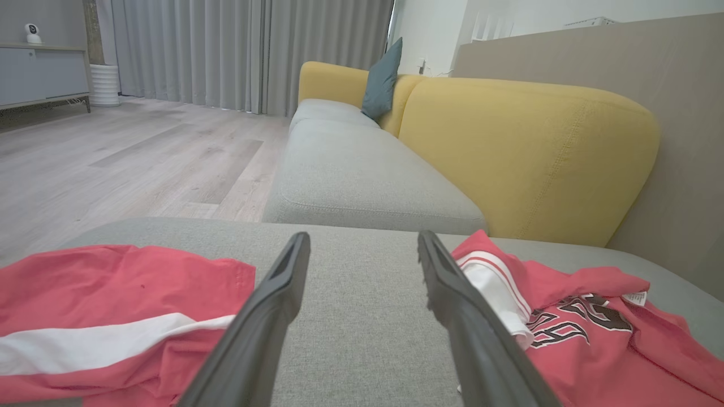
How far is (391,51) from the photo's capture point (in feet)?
5.81

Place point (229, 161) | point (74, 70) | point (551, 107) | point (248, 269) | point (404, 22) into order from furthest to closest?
point (404, 22) > point (74, 70) > point (229, 161) > point (551, 107) > point (248, 269)

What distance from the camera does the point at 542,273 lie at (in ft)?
1.15

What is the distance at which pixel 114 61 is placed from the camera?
2.85 m

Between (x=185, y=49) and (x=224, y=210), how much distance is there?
2947mm

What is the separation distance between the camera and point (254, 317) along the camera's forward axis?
0.221 feet

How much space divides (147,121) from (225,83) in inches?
49.17

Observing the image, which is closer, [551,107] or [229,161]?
[551,107]

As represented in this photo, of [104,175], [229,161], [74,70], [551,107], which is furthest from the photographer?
[74,70]

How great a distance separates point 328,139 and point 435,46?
148.3cm

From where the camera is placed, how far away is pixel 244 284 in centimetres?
26.3

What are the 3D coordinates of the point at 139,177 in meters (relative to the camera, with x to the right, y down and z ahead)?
(-1.080, -0.187, 1.307)

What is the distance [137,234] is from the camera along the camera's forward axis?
365 mm

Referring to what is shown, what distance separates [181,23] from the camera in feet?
9.45

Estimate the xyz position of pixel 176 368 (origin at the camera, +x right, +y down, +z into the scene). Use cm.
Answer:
(-12.7, 10.4, 18.3)

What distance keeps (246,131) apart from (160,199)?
4.795ft

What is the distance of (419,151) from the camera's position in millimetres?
1280

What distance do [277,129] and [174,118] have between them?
0.91 meters

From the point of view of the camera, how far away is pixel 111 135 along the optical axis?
1793mm

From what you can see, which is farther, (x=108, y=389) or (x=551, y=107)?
(x=551, y=107)

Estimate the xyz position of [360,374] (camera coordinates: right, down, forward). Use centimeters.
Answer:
(-0.2, 13.1, 22.5)

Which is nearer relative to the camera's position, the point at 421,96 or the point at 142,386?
the point at 142,386

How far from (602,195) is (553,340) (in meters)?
0.57
